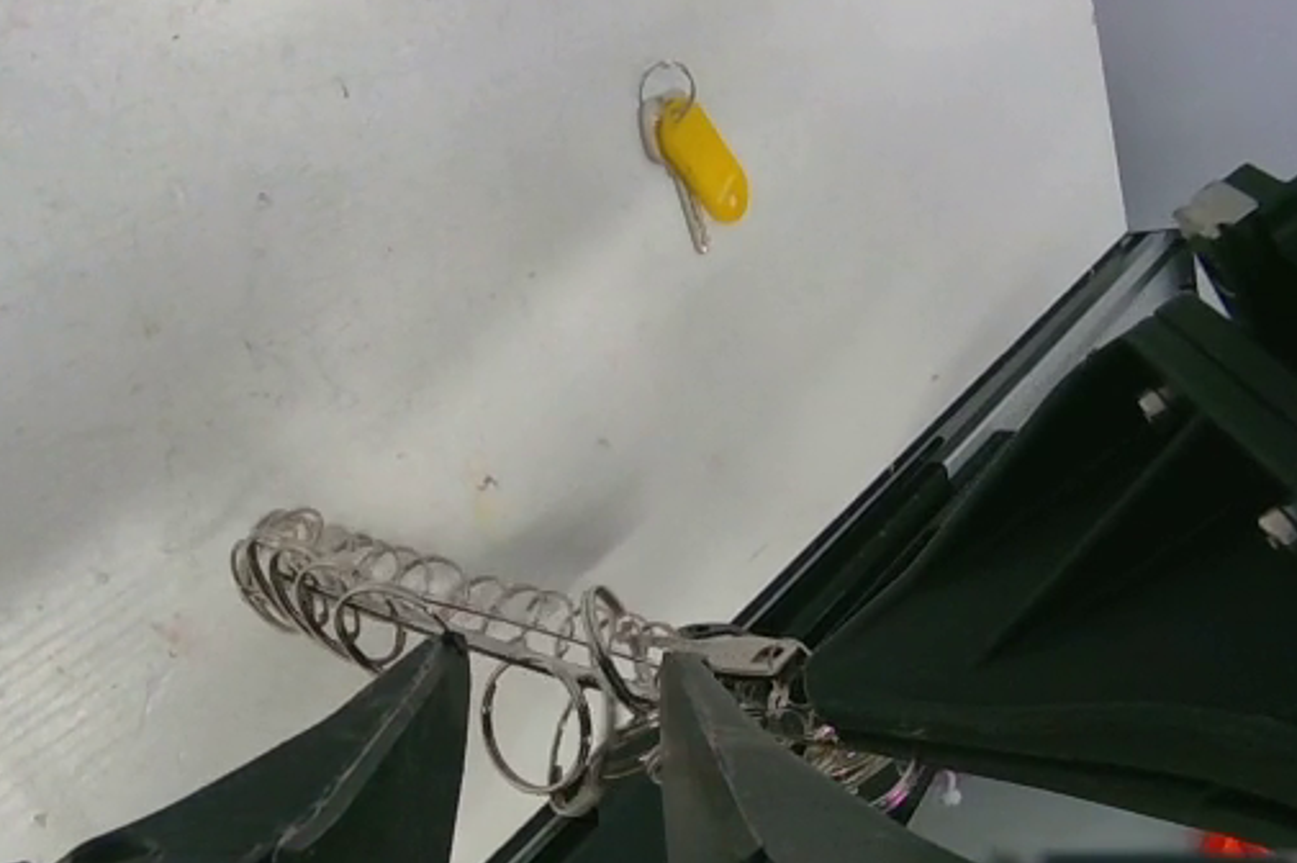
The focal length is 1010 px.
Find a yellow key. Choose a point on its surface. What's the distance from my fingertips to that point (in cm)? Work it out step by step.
Where the fingertips would meet: pixel (559, 667), depth ≈ 14.9 cm
Yellow key: pixel (692, 147), depth ≈ 33.6 cm
Ahead = object depth − fingertip depth = 33.6 − 14.9 = 18.7 cm
Right of the fingertips ≈ 3.8 cm
Down from the fingertips ≈ -15.2 cm
Straight-line distance = √(ahead² + right² + down²) = √(18.7² + 3.8² + (-15.2)²) = 24.4 cm
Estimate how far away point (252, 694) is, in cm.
27.2
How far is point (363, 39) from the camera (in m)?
0.27
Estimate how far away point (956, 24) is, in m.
0.43
